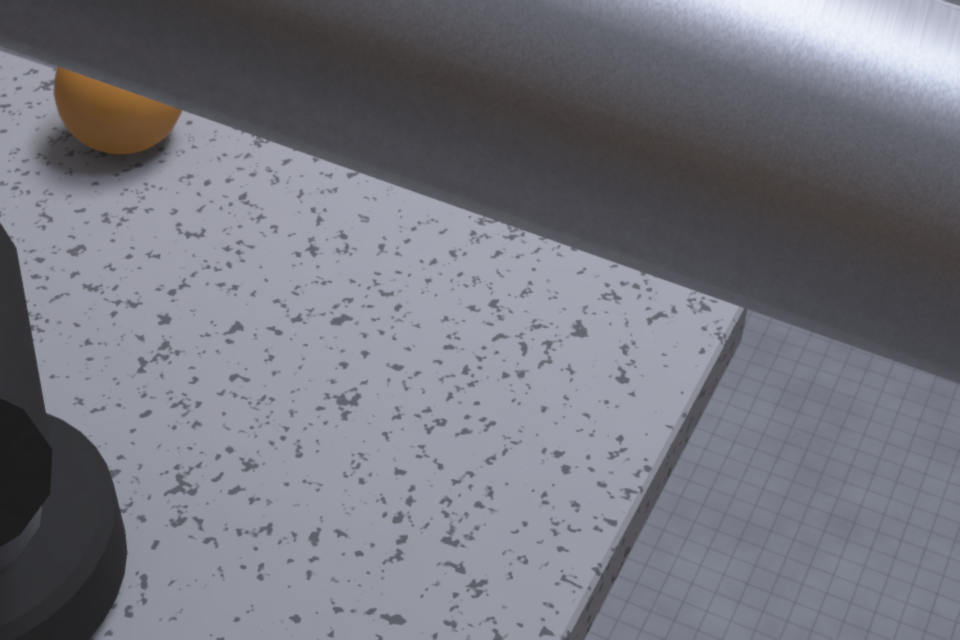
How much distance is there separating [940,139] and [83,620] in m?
0.355

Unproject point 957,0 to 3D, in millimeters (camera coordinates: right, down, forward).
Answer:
(675, -452, 2088)

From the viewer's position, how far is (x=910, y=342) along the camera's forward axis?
270mm

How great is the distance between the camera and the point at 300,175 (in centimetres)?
70.1

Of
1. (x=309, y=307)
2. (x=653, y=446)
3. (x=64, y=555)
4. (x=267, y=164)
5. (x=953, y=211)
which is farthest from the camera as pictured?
(x=267, y=164)

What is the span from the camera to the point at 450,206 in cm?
68.6

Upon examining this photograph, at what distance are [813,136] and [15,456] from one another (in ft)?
0.897

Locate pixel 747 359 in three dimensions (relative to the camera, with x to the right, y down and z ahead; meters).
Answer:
(0.284, 0.042, 1.571)

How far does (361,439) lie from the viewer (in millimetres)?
582

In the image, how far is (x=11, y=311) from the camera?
456mm

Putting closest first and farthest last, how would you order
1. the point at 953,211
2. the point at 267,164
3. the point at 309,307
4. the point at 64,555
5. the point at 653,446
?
1. the point at 953,211
2. the point at 64,555
3. the point at 653,446
4. the point at 309,307
5. the point at 267,164

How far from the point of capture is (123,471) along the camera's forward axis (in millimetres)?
569

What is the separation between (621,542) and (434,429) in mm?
88

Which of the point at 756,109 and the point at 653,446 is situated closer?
the point at 756,109

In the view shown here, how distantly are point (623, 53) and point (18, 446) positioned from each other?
0.250 metres

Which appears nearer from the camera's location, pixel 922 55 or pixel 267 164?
pixel 922 55

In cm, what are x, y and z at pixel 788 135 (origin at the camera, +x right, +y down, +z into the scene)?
(5.3, -3.2, 25.5)

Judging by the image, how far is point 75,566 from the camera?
1.620 ft

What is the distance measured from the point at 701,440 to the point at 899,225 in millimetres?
1250

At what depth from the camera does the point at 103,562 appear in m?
0.504

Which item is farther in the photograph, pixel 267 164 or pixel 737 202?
pixel 267 164

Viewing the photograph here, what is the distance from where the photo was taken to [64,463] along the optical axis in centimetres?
52.6

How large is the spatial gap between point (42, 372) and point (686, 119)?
0.413 metres
